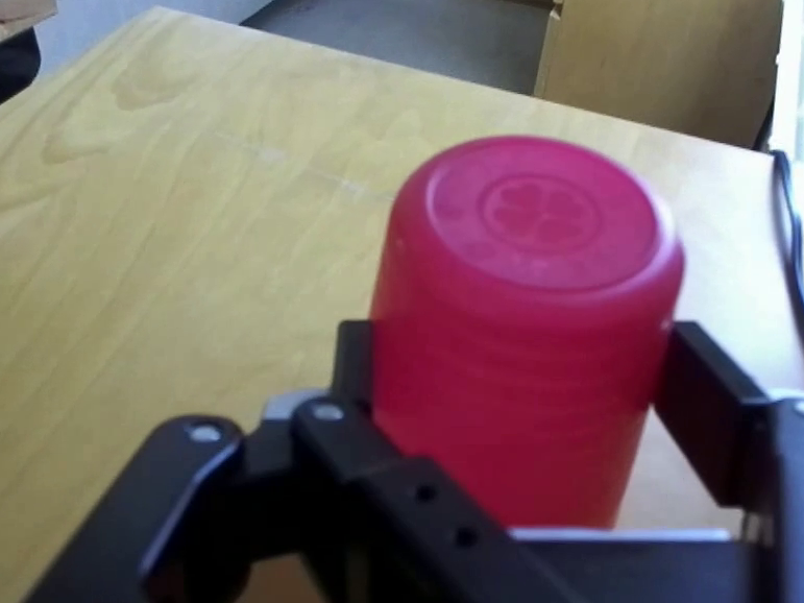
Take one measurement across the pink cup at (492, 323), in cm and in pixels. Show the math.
Actual size ≈ 5.6 cm
Edges: (373, 295), (660, 364)
Size in pixels = sqrt((660 - 373)^2 + (364 - 295)^2) = 295 px
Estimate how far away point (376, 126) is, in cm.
33.7
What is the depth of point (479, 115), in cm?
34.7
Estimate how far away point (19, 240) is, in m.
0.277
